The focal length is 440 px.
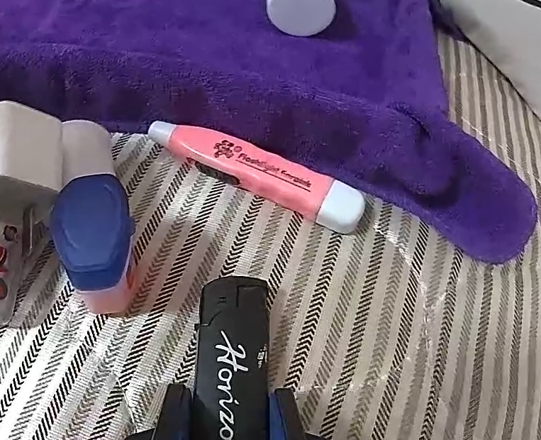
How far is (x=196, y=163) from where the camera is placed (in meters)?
0.164

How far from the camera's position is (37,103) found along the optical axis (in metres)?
0.170

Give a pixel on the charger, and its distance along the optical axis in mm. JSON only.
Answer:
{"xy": [14, 163], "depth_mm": 105}

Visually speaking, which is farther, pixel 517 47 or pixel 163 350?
pixel 517 47

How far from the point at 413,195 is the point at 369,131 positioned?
0.031 meters

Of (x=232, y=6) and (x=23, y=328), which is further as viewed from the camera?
(x=232, y=6)

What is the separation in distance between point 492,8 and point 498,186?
0.158 meters

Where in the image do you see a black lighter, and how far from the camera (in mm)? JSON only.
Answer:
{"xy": [228, 411], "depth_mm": 106}

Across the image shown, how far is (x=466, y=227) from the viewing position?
0.154 meters

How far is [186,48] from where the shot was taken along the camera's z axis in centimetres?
21.3

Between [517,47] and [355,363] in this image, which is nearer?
[355,363]

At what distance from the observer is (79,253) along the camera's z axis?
0.345 ft

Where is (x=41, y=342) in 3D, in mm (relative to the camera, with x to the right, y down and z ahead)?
(-73, 37, 121)

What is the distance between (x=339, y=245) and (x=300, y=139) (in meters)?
0.041

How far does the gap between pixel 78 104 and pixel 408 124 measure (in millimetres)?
130

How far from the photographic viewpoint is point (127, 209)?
4.56 inches

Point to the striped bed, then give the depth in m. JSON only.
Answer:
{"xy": [503, 376], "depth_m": 0.134}

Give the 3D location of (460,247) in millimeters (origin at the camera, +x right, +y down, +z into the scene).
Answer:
(74, 8, 159)

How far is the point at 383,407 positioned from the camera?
123mm

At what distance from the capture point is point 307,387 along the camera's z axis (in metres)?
0.124
